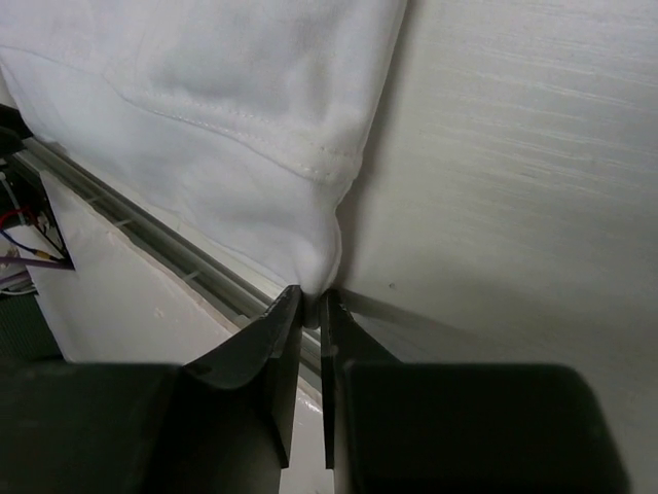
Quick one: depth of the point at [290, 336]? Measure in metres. Approximately 0.107m.
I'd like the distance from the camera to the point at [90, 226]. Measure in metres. Approximately 0.324m.
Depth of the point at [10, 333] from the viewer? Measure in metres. Approximately 0.763m.
